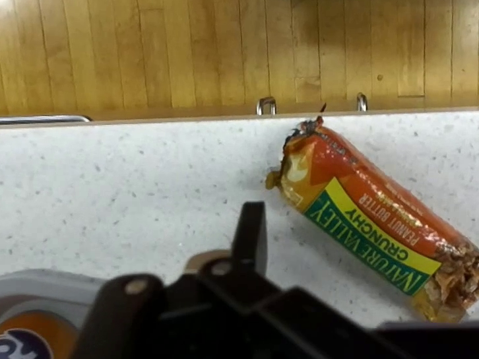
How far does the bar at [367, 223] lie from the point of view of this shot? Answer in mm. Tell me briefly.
Looking through the camera, the bar at [367, 223] is about 232 millimetres away.
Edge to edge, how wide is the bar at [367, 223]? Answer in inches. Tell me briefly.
Width-wise, the bar at [367, 223] comes in at 1.6 inches.
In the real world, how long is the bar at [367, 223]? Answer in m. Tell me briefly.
The length of the bar at [367, 223] is about 0.121 metres.
